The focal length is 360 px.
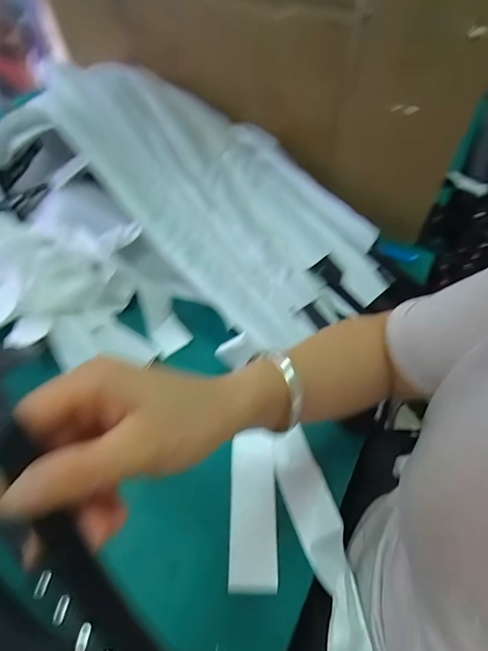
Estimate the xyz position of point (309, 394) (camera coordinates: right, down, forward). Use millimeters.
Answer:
(58, 60, 318)

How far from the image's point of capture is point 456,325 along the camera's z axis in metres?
0.265

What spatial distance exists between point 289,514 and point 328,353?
0.180 meters

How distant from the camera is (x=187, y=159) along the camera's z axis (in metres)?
0.536

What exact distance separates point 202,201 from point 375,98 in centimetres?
25.2

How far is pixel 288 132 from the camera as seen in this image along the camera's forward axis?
59.6 cm

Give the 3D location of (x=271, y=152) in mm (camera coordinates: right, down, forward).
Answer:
(40, -257, 538)

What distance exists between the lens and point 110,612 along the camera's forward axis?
1.051 ft

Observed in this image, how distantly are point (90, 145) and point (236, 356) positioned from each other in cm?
37.0

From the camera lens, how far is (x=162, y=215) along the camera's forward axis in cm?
52.0

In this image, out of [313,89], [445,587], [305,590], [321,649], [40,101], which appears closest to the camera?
[445,587]

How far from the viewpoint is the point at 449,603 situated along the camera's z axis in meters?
0.216

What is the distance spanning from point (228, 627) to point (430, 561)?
190 millimetres

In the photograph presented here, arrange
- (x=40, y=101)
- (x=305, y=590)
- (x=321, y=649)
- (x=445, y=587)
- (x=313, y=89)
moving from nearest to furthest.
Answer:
(x=445, y=587) < (x=305, y=590) < (x=321, y=649) < (x=313, y=89) < (x=40, y=101)

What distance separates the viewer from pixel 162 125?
0.537m

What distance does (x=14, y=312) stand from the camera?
0.485 meters

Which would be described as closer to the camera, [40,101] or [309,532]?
[309,532]

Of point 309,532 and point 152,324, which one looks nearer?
point 309,532

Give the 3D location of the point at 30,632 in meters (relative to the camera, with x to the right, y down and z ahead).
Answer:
(-0.183, 0.263, 0.310)

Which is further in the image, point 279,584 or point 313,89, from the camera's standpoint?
point 313,89

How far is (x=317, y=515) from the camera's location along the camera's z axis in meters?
0.370

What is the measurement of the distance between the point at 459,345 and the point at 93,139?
1.756ft

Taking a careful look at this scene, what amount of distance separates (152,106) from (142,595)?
60.9cm
